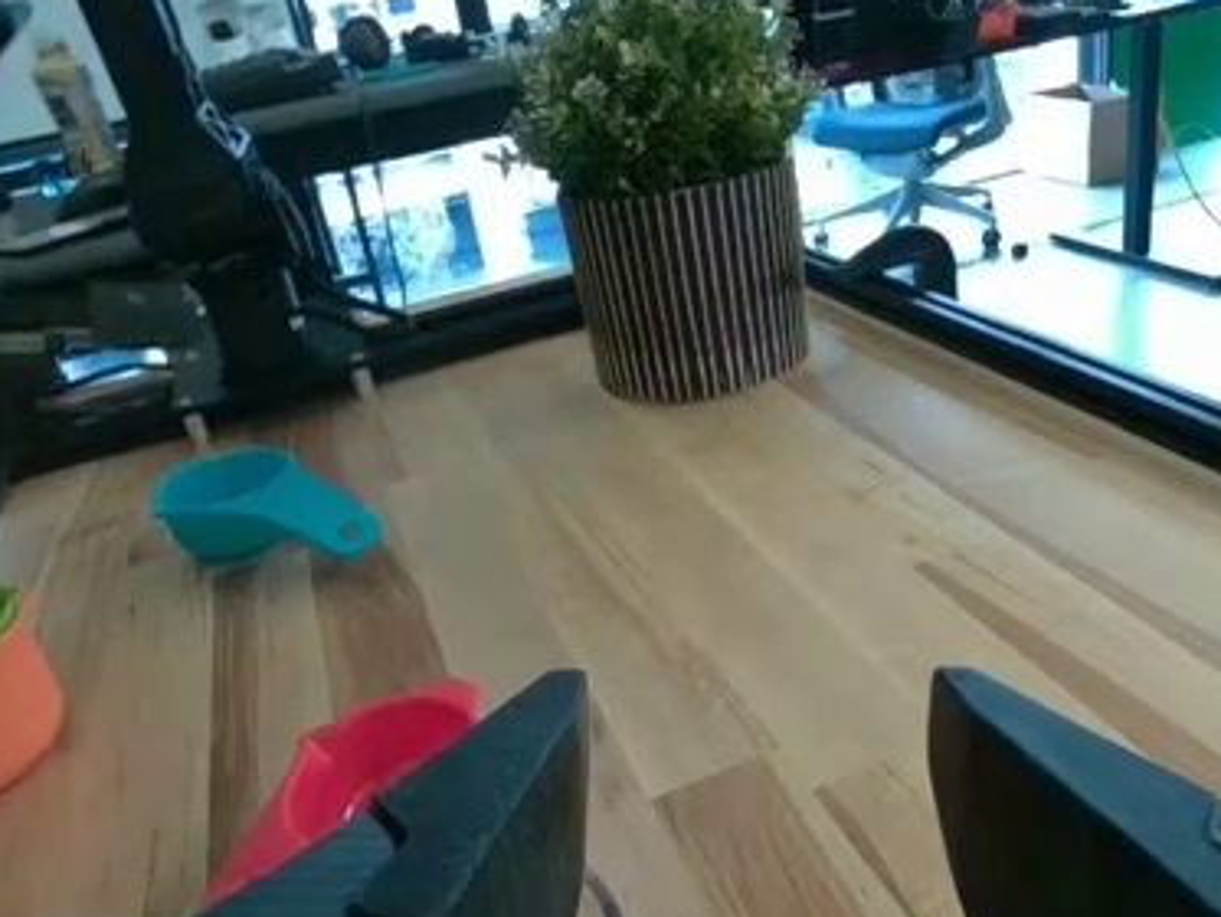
A mislabeled point sits on the potted plant although it was supposed to mark the blue cup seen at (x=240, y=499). Is the mistake an offset to the left or right?
Right.
If the potted plant were pulled directly toward the blue cup, would it move to the right or left in the image?
Left.
